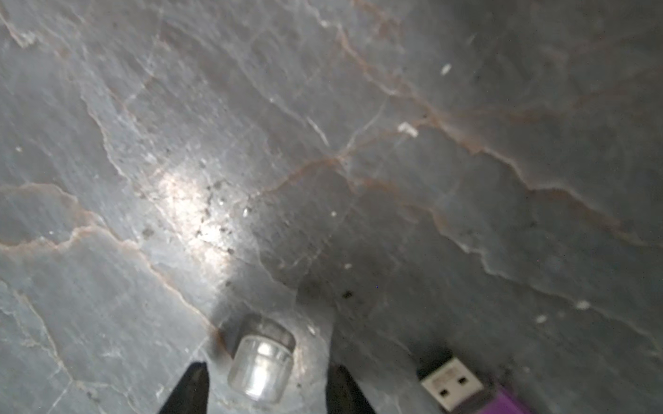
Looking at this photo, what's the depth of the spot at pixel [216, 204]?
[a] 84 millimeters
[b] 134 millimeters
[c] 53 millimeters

[a] 84 millimeters

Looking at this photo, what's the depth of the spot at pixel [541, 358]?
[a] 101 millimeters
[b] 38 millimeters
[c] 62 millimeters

[a] 101 millimeters

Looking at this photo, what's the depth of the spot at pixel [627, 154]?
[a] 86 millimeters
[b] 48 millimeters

[a] 86 millimeters

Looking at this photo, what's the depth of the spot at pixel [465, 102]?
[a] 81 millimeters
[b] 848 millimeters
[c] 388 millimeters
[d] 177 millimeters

[a] 81 millimeters

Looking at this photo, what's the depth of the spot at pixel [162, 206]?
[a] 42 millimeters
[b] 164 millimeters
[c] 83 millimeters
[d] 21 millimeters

[c] 83 millimeters

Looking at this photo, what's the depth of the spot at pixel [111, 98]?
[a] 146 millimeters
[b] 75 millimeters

[b] 75 millimeters

